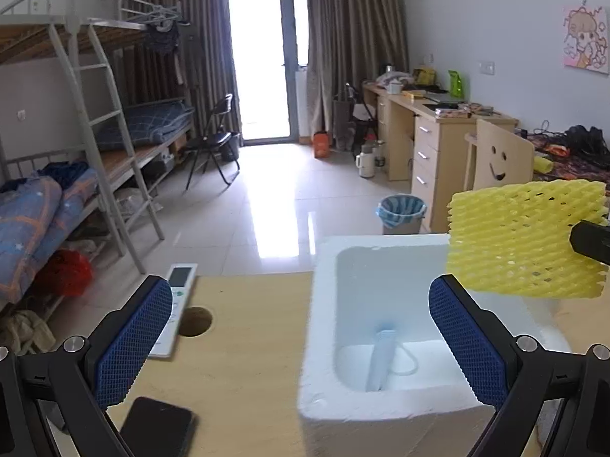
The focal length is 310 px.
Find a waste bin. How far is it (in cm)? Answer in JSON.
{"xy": [402, 221], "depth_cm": 155.8}
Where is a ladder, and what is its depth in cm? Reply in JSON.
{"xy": [68, 68], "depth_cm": 114.3}
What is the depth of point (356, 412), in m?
0.126
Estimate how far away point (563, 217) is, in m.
0.139
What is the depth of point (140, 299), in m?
0.087
